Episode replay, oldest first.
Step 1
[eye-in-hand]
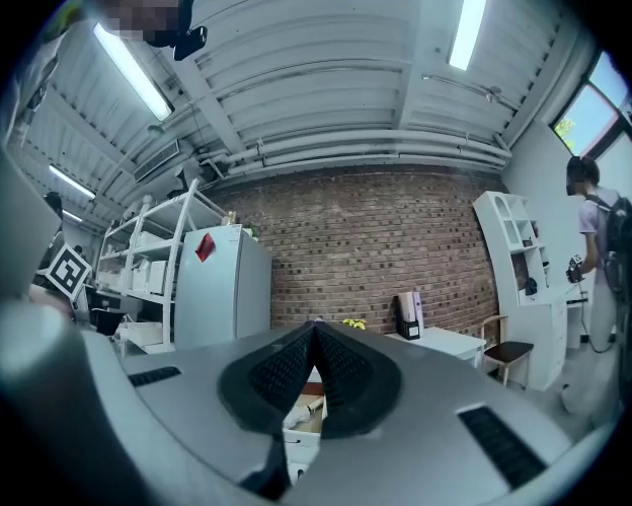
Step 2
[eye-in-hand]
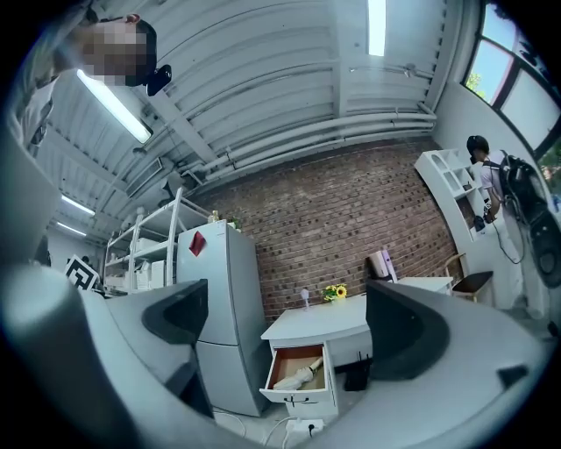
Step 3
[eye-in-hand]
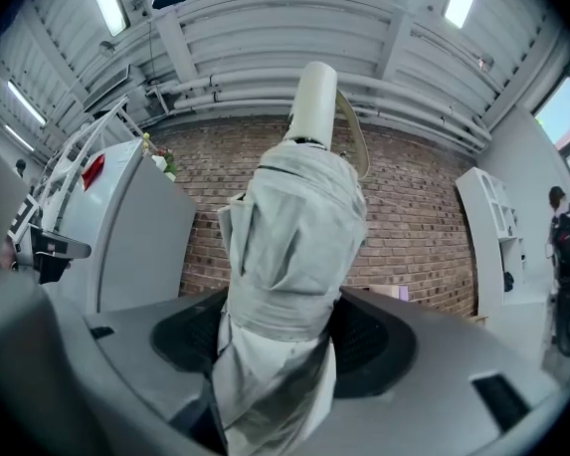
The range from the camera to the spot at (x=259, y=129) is 1.3 m.
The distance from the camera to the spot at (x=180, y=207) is 0.7 m.
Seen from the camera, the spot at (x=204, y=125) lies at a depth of 1.3 m.
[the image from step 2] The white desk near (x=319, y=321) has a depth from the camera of 0.7 m.
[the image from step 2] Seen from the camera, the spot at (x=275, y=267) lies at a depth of 1.4 m.
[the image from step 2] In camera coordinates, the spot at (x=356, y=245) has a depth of 1.3 m.
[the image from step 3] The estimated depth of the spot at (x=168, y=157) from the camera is 0.6 m.
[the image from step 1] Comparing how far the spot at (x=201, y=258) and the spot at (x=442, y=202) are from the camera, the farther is the spot at (x=442, y=202).
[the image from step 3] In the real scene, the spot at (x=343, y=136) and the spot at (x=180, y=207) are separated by 1.5 m, point to point.
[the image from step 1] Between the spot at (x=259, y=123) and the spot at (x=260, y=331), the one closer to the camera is the spot at (x=260, y=331).
